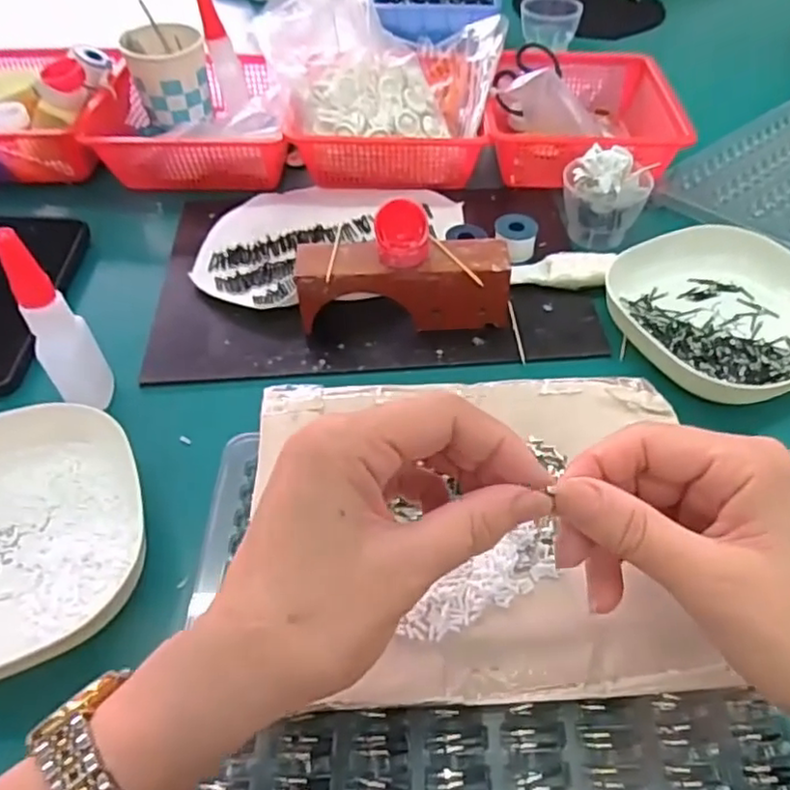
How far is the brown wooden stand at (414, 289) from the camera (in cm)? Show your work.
Edges: (296, 288), (509, 284)
True span: about 13.9 cm
Span in the image = sqrt((509 - 296)^2 + (288 - 284)^2) = 213 px
Focal length: about 650 px
Depth = focal length * true span / span in the image = 650 * 13.9 / 213 = 42.4 cm
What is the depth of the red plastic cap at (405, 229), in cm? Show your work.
Edges: (402, 197), (402, 269)
True span: about 4.3 cm
Span in the image = 269 - 197 = 72 px
Depth = focal length * true span / span in the image = 650 * 4.3 / 72 = 38.8 cm
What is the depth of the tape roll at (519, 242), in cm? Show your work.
Edges: (516, 213), (516, 264)
True span: about 3.8 cm
Span in the image = 264 - 213 = 51 px
Depth = focal length * true span / span in the image = 650 * 3.8 / 51 = 48.4 cm
